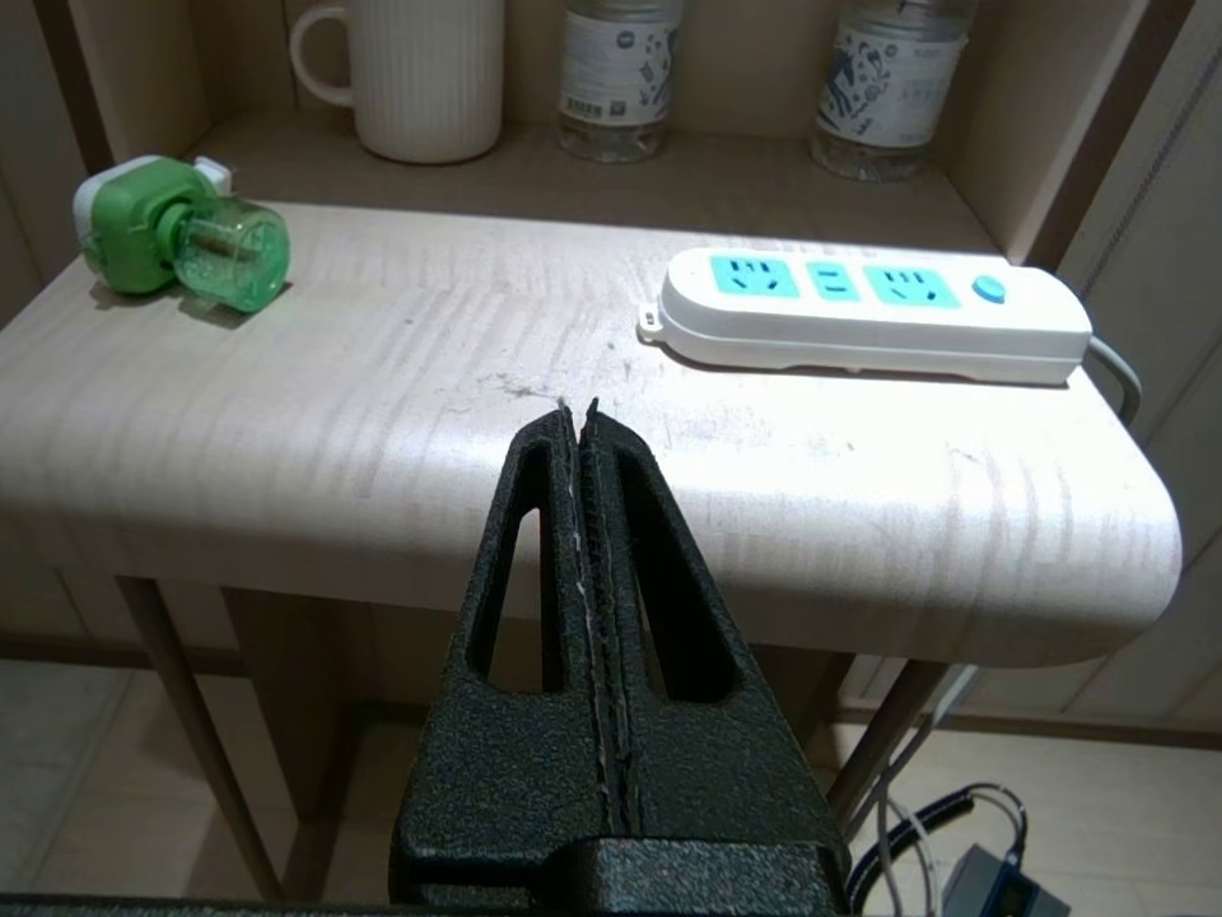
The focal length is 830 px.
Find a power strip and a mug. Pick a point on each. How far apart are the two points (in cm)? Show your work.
Power strip: pixel (759, 310), depth ≈ 33.0 cm
Mug: pixel (419, 93), depth ≈ 47.3 cm
Offset in the image plane ≈ 21.3 cm
Depth offset = 47.3 − 33.0 = 14.3 cm
Distance = √(offset in the image plane² + depth offset²) = √(21.3² + 14.3²) = 25.7 cm
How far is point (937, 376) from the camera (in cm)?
34.9
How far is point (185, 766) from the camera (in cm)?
102.0
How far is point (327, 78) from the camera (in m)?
0.521
